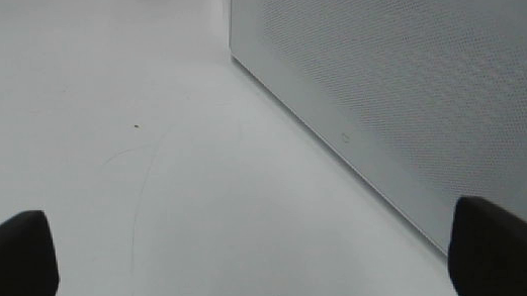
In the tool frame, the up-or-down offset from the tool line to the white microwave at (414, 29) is 1.6 cm up.
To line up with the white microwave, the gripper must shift right.
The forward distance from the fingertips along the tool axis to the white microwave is 22.1 cm.
